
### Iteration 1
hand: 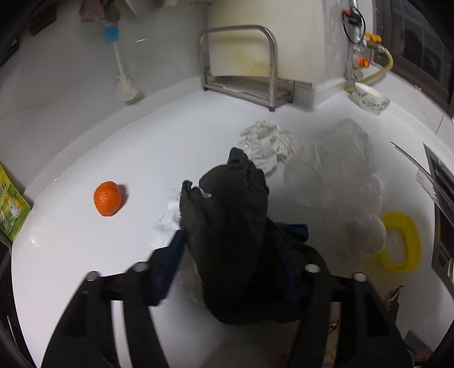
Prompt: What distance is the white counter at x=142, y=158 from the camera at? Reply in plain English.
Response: The white counter at x=142, y=158 sits about 238 mm away.

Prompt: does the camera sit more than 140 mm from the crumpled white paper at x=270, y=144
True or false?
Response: True

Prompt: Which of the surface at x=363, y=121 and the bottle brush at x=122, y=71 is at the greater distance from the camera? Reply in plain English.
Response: The surface at x=363, y=121.

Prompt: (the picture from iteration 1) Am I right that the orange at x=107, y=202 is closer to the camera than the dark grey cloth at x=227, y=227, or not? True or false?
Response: False

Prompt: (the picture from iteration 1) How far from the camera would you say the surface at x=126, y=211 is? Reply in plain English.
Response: Roughly 179 mm.


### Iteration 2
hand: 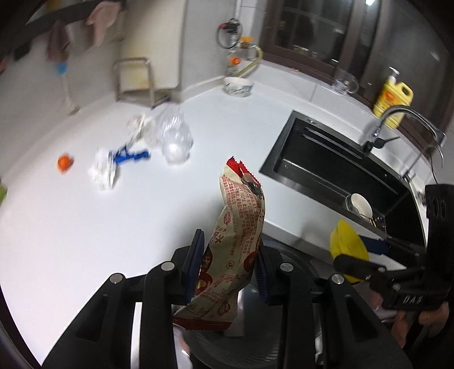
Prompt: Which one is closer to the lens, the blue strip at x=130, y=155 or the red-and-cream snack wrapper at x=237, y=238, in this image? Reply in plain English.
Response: The red-and-cream snack wrapper is closest.

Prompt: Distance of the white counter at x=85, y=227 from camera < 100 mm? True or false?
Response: False

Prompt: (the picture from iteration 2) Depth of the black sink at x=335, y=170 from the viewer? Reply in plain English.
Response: Roughly 602 mm.

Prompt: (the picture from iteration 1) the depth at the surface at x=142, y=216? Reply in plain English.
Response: 174 mm, roughly.

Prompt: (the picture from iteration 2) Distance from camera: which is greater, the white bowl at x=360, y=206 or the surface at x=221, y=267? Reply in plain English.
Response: The white bowl at x=360, y=206 is the farther one.

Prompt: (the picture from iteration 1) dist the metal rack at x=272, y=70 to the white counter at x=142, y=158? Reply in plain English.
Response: Roughly 255 mm in a straight line.

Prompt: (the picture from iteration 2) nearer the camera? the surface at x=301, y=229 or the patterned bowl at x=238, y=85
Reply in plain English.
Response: The closer one is the surface at x=301, y=229.

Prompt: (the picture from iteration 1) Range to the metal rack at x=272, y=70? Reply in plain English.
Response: It's roughly 234 mm from the lens.

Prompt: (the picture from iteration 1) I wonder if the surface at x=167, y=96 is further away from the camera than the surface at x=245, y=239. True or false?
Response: True

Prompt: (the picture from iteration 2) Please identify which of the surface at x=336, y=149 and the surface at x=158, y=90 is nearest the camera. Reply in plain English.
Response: It's the surface at x=158, y=90.

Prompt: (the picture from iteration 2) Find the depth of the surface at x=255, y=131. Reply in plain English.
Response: It's roughly 432 mm from the lens.

